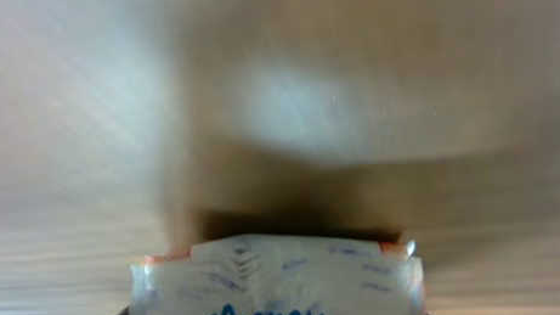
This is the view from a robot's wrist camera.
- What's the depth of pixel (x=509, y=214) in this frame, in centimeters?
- 6.8 cm.
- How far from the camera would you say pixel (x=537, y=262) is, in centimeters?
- 7.9 cm.
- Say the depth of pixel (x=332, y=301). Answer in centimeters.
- 6.1 cm.
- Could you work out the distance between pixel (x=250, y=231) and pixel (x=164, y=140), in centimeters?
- 2.7 cm.
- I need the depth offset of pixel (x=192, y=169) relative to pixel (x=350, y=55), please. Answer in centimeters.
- 2.0 cm.
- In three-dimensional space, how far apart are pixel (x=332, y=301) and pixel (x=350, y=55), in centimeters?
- 3.7 cm.
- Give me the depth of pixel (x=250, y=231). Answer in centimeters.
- 8.0 cm.
